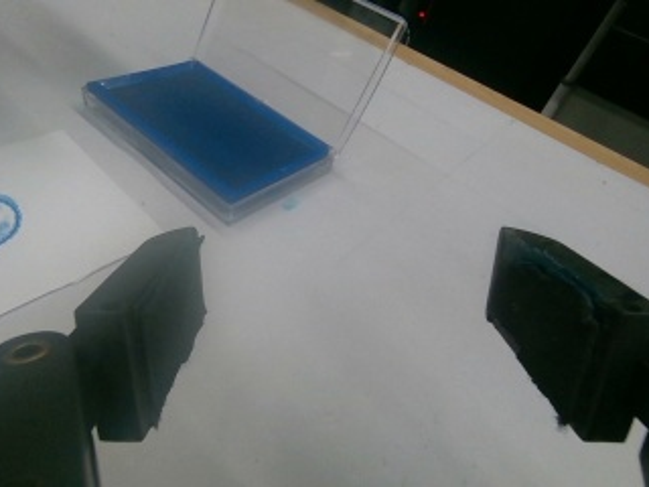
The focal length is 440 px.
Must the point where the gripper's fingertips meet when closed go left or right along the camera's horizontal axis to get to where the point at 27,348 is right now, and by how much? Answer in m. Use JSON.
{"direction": "left", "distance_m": 0.049}

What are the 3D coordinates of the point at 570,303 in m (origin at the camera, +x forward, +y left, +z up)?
(0.076, -0.042, -0.010)

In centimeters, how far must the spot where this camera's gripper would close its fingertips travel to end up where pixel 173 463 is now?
9.2

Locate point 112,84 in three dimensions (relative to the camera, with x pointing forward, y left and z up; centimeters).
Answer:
(27.0, 13.2, 9.9)

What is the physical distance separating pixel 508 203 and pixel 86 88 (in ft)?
0.92

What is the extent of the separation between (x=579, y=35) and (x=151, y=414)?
169.9 cm

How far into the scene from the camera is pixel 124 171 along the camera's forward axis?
0.783ft

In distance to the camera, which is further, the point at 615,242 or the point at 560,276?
the point at 615,242

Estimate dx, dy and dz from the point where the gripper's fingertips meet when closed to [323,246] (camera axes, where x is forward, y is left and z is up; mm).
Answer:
(120, 6, 5)

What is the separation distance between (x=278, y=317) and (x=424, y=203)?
0.440 ft

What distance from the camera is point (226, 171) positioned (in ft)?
0.77

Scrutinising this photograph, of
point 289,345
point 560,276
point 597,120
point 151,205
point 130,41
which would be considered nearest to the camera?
point 560,276

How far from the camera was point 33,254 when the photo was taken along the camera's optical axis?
0.19m

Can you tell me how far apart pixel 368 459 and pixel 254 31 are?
0.867 feet

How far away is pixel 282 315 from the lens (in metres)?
0.20

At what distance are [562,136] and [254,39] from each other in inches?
12.82

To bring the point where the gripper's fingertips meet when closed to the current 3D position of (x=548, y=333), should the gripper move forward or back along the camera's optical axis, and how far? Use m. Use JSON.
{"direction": "back", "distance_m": 0.031}

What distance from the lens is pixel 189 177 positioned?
0.23 m

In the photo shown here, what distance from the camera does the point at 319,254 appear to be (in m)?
0.23

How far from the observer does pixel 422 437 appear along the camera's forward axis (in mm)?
171

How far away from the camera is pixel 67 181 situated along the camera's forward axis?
224 mm

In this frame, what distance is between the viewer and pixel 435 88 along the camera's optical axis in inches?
16.53

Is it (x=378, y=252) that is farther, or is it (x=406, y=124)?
(x=406, y=124)

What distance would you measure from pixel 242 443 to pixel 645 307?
0.13 meters

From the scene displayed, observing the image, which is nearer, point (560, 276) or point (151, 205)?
point (560, 276)

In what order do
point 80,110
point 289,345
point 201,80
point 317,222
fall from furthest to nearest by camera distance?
1. point 201,80
2. point 80,110
3. point 317,222
4. point 289,345

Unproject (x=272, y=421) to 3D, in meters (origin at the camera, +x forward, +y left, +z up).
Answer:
(0.162, 0.019, -0.065)
